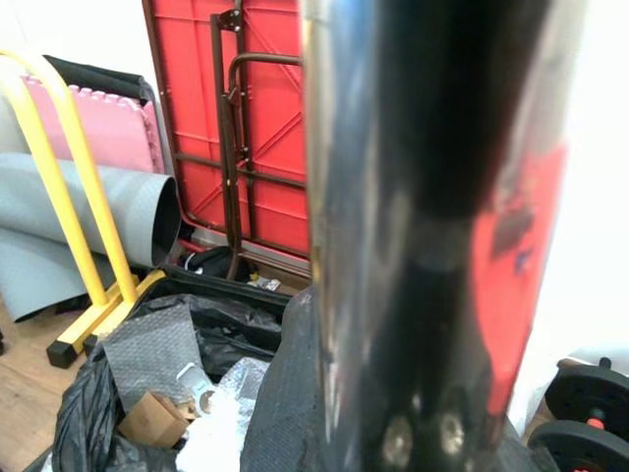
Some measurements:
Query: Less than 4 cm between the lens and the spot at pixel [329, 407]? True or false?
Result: false
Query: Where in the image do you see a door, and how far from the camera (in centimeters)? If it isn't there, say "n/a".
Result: n/a
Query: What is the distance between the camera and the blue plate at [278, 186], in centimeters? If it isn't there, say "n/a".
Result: n/a
